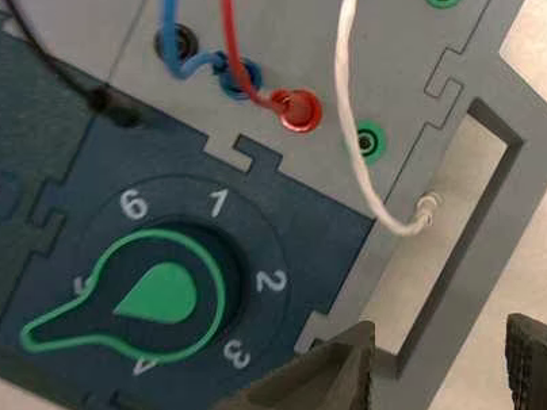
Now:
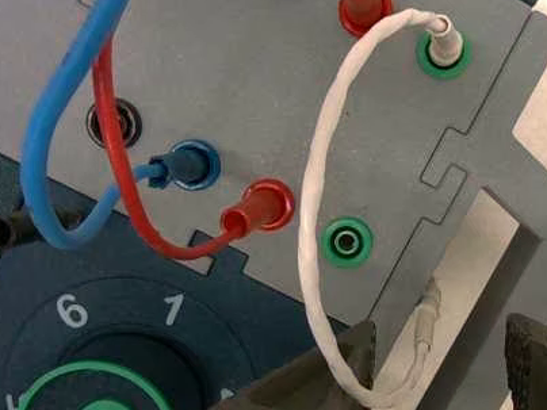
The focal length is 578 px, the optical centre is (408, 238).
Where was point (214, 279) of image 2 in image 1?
[253, 177]
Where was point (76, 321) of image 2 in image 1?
[136, 213]
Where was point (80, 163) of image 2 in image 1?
[146, 76]
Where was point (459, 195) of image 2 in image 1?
[456, 104]
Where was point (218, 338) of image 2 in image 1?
[256, 227]
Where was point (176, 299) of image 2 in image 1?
[221, 194]
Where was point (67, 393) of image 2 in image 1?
[134, 259]
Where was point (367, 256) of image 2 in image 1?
[381, 153]
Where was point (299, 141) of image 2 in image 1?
[326, 59]
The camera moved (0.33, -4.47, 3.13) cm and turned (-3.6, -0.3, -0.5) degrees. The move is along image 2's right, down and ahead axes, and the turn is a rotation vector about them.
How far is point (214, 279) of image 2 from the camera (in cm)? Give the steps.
Match in image 1: (253, 177)
Lens distortion: small
Corrected for the turn = (253, 177) rotated by (3.6, 0.3, 0.5) degrees = (256, 139)
Shift in y = 139 - 279 = -140 px
Pixels from centre = 139 - 238 = -99 px
Depth = (focal length · move down - pixels from centre · move ahead) / shift = (578 · (-4.47) - (-99) · 3.13) / (-140) = (-2583.66 - (-309.87)) / (-140) = -2273.79 / (-140) = 16.2 cm
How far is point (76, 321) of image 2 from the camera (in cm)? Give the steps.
Match in image 1: (136, 213)
Lens distortion: small
Corrected for the turn = (136, 213) rotated by (3.6, 0.3, 0.5) degrees = (139, 174)
Shift in y = 174 - 321 = -147 px
Pixels from centre = 174 - 238 = -64 px
Depth = (focal length · move down - pixels from centre · move ahead) / shift = (578 · (-4.47) - (-64) · 3.13) / (-147) = (-2583.66 - (-200.32)) / (-147) = -2383.34 / (-147) = 16.2 cm
